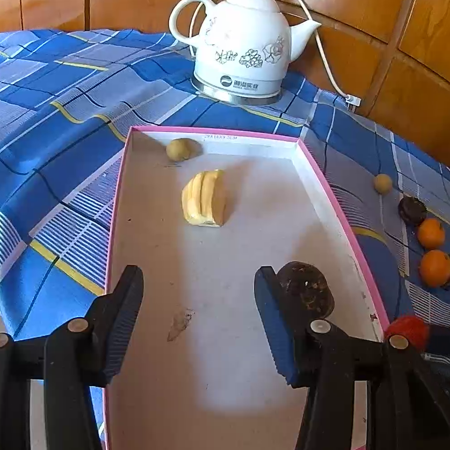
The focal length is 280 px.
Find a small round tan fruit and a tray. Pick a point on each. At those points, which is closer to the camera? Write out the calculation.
Small round tan fruit: at (181, 150), depth ≈ 27.3 cm
Tray: at (198, 396), depth ≈ 13.6 cm
Depths: 13.6 < 27.3
Answer: tray
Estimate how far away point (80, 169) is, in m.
0.250
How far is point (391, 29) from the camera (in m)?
0.354
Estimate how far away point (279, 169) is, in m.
0.290
